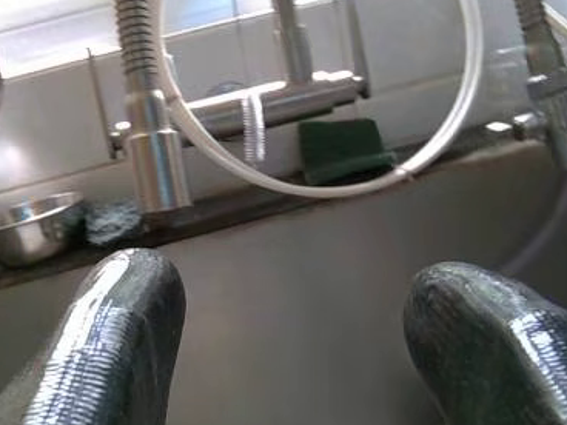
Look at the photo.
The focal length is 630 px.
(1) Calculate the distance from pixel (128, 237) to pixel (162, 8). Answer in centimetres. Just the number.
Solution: 15.9
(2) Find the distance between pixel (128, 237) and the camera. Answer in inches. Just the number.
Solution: 16.6
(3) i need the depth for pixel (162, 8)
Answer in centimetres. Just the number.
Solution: 42.3
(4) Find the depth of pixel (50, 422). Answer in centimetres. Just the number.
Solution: 5.7
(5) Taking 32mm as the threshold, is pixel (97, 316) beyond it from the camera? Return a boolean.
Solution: True
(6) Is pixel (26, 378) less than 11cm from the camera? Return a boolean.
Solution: True
